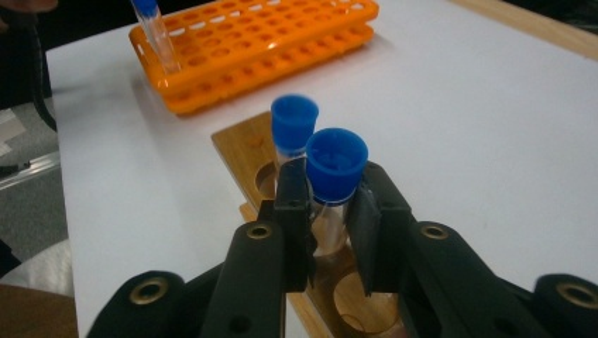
Q: Quick one: tapping the blue-capped tube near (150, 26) to move it nearer the blue cap near (337, 148). right or left side, as seen in the image?
A: left
Q: In standard image coordinates, is the x value of the blue-capped tube less than half the image width?
A: yes
Q: In standard image coordinates, where y grows downward, which of the blue-capped tube or the blue cap near (337, 148) has the larger y value?
A: the blue cap
